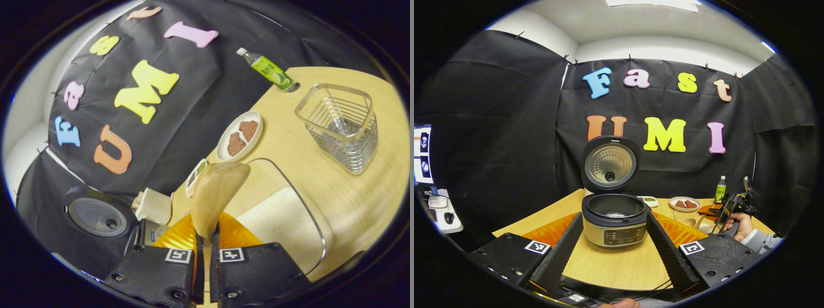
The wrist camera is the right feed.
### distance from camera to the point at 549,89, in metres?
0.871 metres

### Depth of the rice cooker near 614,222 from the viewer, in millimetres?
308 millimetres

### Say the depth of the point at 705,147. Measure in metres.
0.886 metres

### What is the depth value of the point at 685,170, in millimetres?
922 millimetres

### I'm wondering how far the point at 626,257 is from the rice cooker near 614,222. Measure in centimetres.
13.8 centimetres

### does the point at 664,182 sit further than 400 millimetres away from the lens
Yes

